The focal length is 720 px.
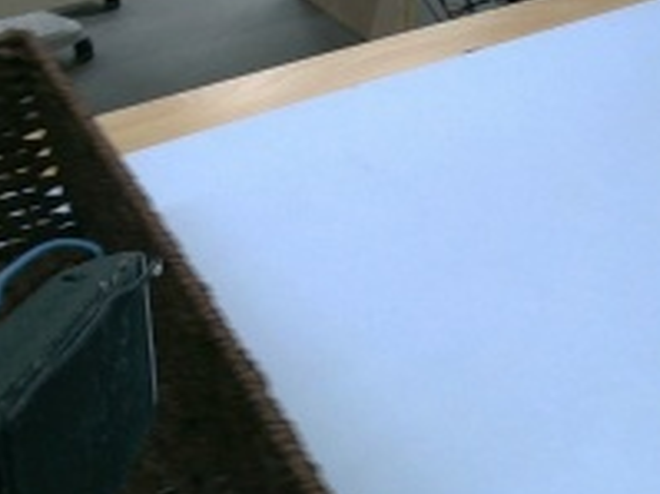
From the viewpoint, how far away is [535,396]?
31.9 cm

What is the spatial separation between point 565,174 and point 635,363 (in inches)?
6.09

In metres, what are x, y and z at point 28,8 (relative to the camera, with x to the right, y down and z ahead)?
(-0.566, -0.449, 1.368)

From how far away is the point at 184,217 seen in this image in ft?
1.38

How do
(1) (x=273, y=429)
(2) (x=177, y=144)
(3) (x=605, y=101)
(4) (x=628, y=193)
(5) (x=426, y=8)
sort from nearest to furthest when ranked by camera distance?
(1) (x=273, y=429), (4) (x=628, y=193), (2) (x=177, y=144), (3) (x=605, y=101), (5) (x=426, y=8)

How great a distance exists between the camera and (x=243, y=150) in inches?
18.66

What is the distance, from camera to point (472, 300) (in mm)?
365

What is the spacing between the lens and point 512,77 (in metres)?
0.55

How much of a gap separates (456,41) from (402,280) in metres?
0.33

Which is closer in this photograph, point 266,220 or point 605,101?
point 266,220

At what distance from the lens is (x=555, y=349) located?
34.0 cm

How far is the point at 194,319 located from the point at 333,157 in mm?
281

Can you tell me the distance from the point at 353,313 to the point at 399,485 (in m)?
0.10

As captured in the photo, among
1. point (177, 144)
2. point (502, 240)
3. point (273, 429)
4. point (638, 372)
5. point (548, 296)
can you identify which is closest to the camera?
point (273, 429)

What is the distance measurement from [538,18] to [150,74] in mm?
1348

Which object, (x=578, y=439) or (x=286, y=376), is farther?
(x=286, y=376)

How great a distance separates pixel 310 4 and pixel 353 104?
174.1cm

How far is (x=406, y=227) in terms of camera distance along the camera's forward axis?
1.351ft

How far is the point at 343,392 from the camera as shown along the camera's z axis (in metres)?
0.32

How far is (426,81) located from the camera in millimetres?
546

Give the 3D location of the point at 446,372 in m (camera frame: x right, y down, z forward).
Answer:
(0.054, 0.058, 0.330)

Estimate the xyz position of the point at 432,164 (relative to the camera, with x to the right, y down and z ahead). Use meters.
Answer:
(0.066, -0.053, 0.460)

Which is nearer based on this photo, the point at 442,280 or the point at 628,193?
the point at 442,280
